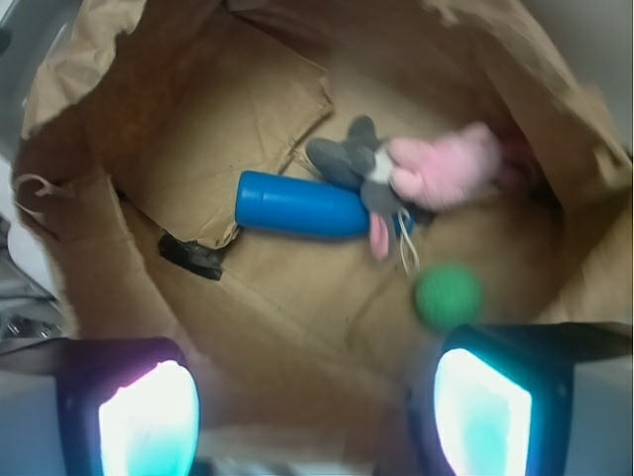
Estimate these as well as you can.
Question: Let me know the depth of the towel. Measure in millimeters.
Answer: Not in frame.

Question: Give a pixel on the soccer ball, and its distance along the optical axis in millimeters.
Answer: Not in the image.

Question: Quick sanity check: the blue cylinder more than 290 mm out from the camera? Return a boolean.
Answer: False

Question: How far is the green ball from where the picture was taken, in millimeters?
Answer: 227 mm.

